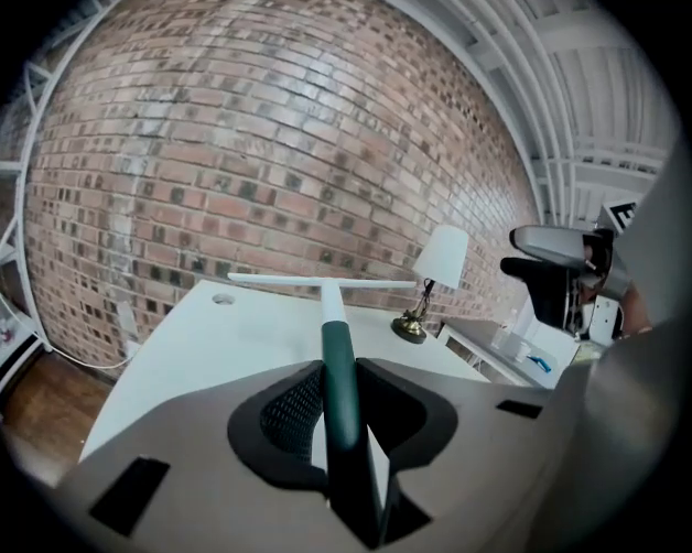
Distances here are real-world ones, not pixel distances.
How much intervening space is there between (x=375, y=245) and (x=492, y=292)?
1373 mm

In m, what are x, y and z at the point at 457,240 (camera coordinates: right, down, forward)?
(0.334, -0.106, 0.441)

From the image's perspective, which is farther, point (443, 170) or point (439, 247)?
point (443, 170)

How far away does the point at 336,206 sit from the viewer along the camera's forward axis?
49.3 cm

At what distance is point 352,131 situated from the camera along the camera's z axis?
42.7cm

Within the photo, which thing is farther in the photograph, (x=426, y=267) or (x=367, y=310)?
(x=367, y=310)

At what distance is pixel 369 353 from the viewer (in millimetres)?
388

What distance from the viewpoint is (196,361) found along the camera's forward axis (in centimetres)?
18.3

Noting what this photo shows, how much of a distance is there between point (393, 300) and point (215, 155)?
2.679 ft

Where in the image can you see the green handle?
(341, 376)

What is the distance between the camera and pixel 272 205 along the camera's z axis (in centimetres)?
42.2

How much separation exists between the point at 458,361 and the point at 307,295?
549 millimetres

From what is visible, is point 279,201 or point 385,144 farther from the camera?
point 385,144

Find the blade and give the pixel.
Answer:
(323, 283)

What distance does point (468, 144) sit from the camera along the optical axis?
2.042 ft

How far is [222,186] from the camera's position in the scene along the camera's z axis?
349 mm

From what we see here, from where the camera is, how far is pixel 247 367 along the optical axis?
0.224 meters

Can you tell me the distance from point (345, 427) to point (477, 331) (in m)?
1.217

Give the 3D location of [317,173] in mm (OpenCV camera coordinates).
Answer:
(-81, -303, 438)
